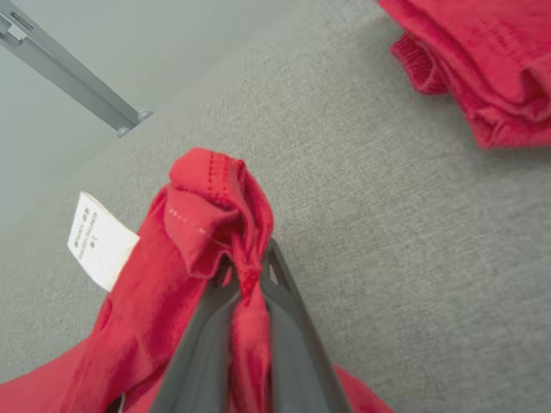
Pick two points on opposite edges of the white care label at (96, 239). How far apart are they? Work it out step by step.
Physical size ≈ 2.4 cm
Edge pixels: (78, 262), (115, 218)
Apparent size = √((115 - 78)² + (262 - 218)²) = 57 px
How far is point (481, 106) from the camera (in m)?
0.127
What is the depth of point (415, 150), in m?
0.157
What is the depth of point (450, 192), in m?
0.140
